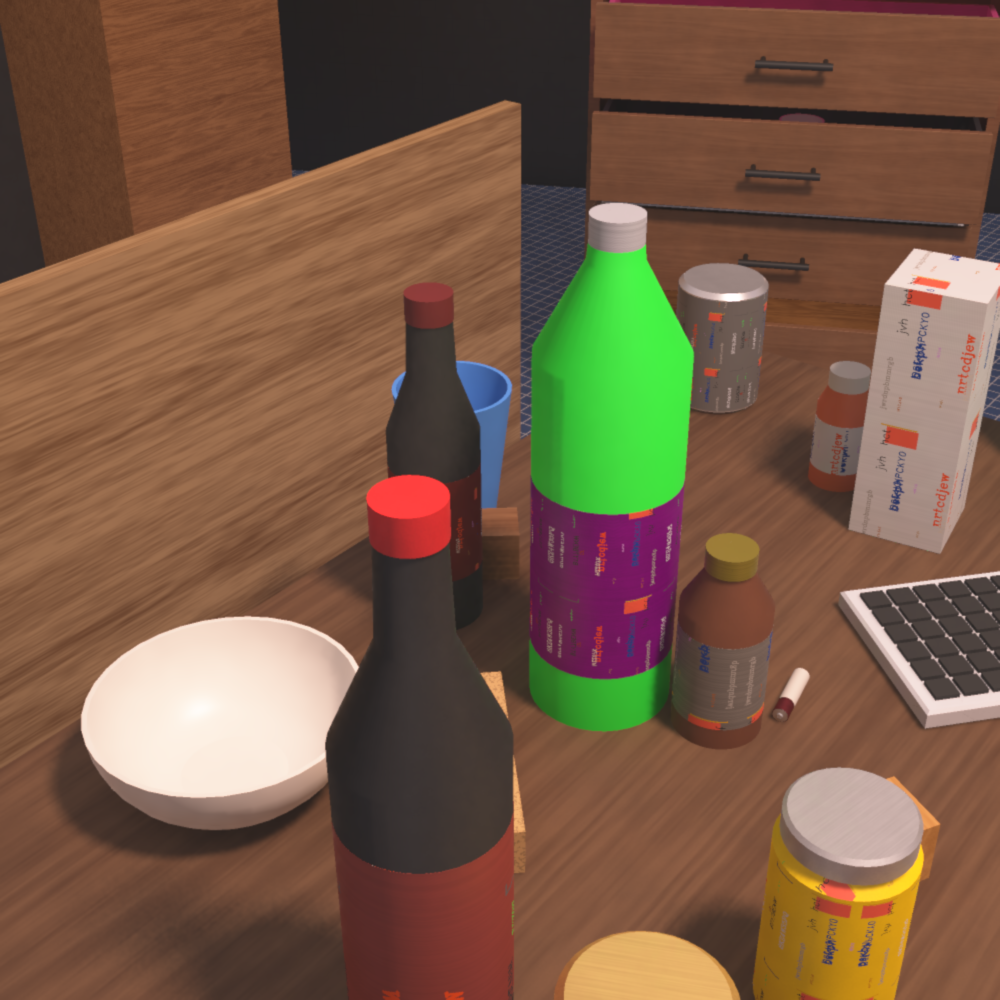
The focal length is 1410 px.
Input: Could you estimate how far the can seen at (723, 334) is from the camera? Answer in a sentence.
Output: The distance from the camera to the can seen at (723, 334) is 115.2 centimetres.
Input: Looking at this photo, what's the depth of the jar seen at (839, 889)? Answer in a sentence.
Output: In camera coordinates, the jar seen at (839, 889) has a depth of 60.2 centimetres.
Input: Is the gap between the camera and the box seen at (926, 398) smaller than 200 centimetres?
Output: yes
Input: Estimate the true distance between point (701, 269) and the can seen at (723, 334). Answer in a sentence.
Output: As the crow flies, point (701, 269) to the can seen at (723, 334) is 6.7 centimetres.
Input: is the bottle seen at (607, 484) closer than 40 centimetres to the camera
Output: no
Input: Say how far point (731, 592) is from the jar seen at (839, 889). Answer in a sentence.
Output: As the crow flies, point (731, 592) to the jar seen at (839, 889) is 22.1 centimetres.
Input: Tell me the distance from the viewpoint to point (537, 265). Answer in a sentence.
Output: Point (537, 265) appears at a camera distance of 317.0 centimetres.
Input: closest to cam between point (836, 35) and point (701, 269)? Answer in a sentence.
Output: Of point (836, 35) and point (701, 269), the camera is closer to point (701, 269).
